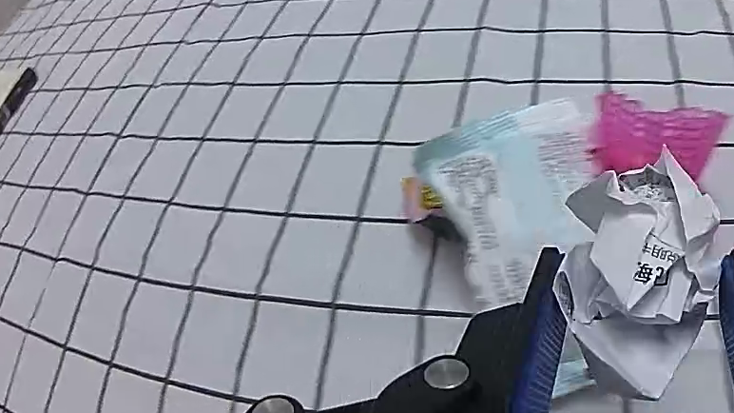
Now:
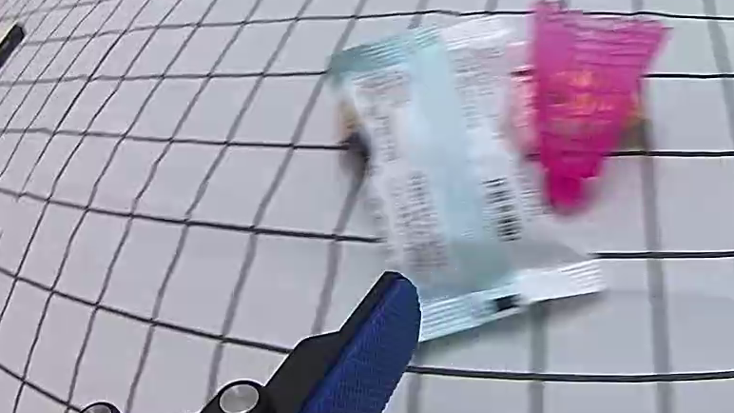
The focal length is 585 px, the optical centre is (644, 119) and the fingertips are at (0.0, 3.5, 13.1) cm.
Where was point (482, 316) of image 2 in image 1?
[575, 383]
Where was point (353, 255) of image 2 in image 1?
[439, 329]
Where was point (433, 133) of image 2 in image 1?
[526, 222]
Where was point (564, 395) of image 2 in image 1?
out of view
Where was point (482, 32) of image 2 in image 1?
[553, 116]
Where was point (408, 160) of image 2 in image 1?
[506, 248]
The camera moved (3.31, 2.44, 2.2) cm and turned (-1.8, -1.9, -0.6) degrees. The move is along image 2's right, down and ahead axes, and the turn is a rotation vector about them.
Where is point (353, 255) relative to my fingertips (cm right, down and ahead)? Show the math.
Same point in image 1: (439, 329)
Lens distortion: too large to triangulate
Depth by eye ≈ 19.0 cm
Right of the camera ≈ -10.6 cm
Down from the camera ≈ 5.0 cm
From the fingertips = (right, down, depth) − fingertips = (-10.6, 5.0, 19.0) − (0.0, 3.5, 13.1) = (-10.6, 1.5, 5.9) cm
If I closed now, would that point be between the fingertips? no
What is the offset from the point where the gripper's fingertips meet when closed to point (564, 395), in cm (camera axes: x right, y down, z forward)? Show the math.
Same point in image 1: out of view, so can't triangulate
Depth by eye ≈ 16.4 cm
Right of the camera ≈ -2.5 cm
Down from the camera ≈ 8.5 cm
From the fingertips = (right, down, depth) − fingertips = (-2.5, 8.5, 16.4) − (0.0, 3.5, 13.1) = (-2.5, 5.0, 3.3) cm
If I closed now, would that point be between the fingertips? no
